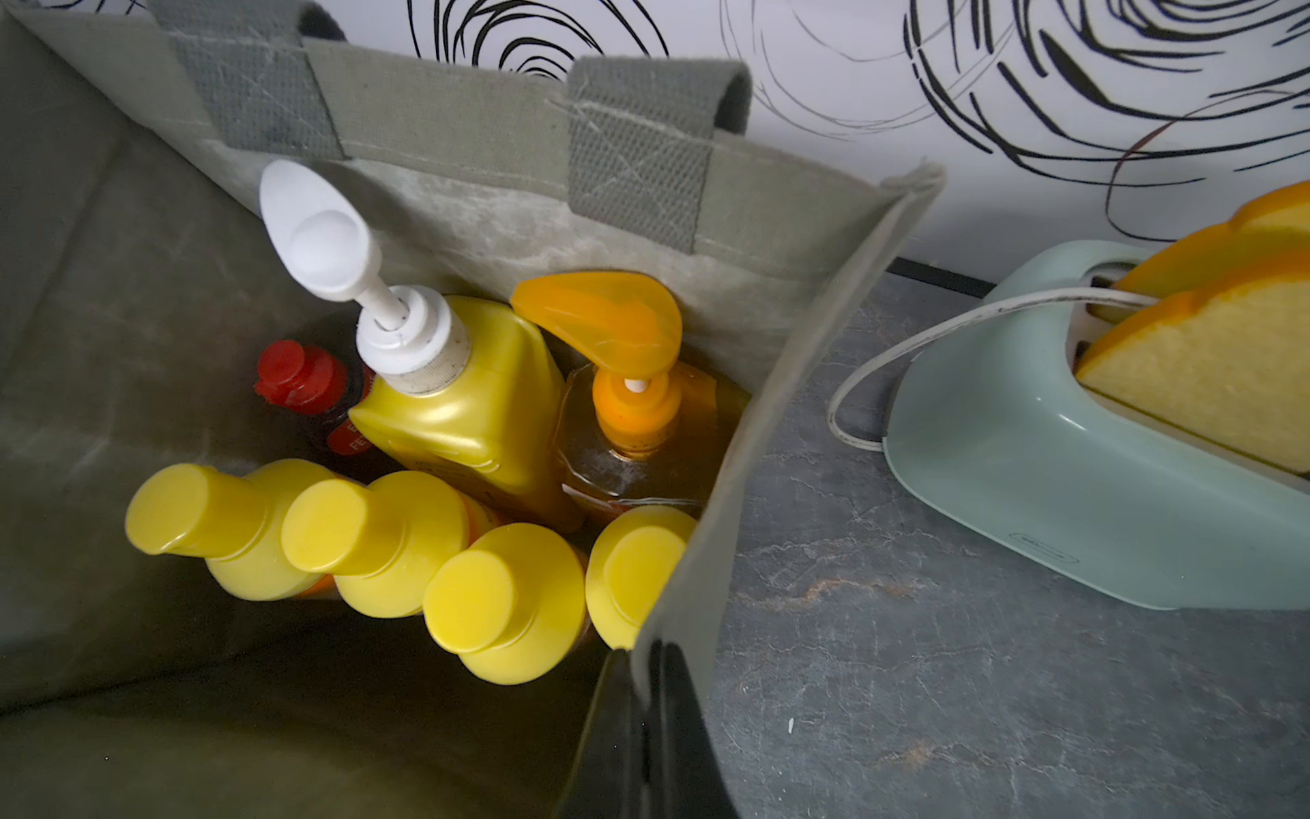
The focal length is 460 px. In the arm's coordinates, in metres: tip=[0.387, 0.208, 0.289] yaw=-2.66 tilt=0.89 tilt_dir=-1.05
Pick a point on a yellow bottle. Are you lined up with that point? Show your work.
Yellow bottle: at (198, 513)
Where the gripper would land, going straight down: (659, 639)
Offset right in the image: about -0.148 m
Offset up in the image: about 0.037 m
Image right, in the arm's axes = (cos(yaw), sin(yaw)) = (cos(-2.66), sin(-2.66)) = (-0.886, -0.463)
Image up, in the arm's axes = (-sin(yaw), cos(yaw)) = (0.463, -0.886)
Move = offset right * image right + offset up * image up = -0.148 * (-0.886, -0.463) + 0.037 * (0.463, -0.886) = (0.148, 0.036) m
Goal = tip + move = (0.387, 0.208) + (0.148, 0.036) = (0.535, 0.244) m
Distance to move = sqrt(0.148^2 + 0.036^2) = 0.152 m
Lined up (within 0.02 m)? 0.152 >= 0.02, so no
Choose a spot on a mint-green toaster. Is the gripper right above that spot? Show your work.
Mint-green toaster: at (1148, 513)
Where the gripper would land, going straight down: (659, 639)
Offset right in the image: about 0.259 m
Offset up in the image: about 0.062 m
Image right, in the arm's axes = (cos(yaw), sin(yaw)) = (cos(-2.66), sin(-2.66)) = (-0.886, -0.463)
Image up, in the arm's axes = (-sin(yaw), cos(yaw)) = (0.463, -0.886)
Move = offset right * image right + offset up * image up = 0.259 * (-0.886, -0.463) + 0.062 * (0.463, -0.886) = (-0.201, -0.175) m
Goal = tip + move = (0.387, 0.208) + (-0.201, -0.175) = (0.186, 0.033) m
Distance to move = sqrt((-0.201)^2 + (-0.175)^2) = 0.267 m
Lined up (within 0.02 m)? 0.267 >= 0.02, so no
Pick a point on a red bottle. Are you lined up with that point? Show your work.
Red bottle: at (307, 382)
Where the gripper would land, going straight down: (659, 639)
Offset right in the image: about -0.154 m
Offset up in the image: about 0.098 m
Image right, in the arm's axes = (cos(yaw), sin(yaw)) = (cos(-2.66), sin(-2.66)) = (-0.886, -0.463)
Image up, in the arm's axes = (-sin(yaw), cos(yaw)) = (0.463, -0.886)
Move = offset right * image right + offset up * image up = -0.154 * (-0.886, -0.463) + 0.098 * (0.463, -0.886) = (0.182, -0.016) m
Goal = tip + move = (0.387, 0.208) + (0.182, -0.016) = (0.569, 0.192) m
Distance to move = sqrt(0.182^2 + (-0.016)^2) = 0.183 m
Lined up (within 0.02 m)? 0.183 >= 0.02, so no
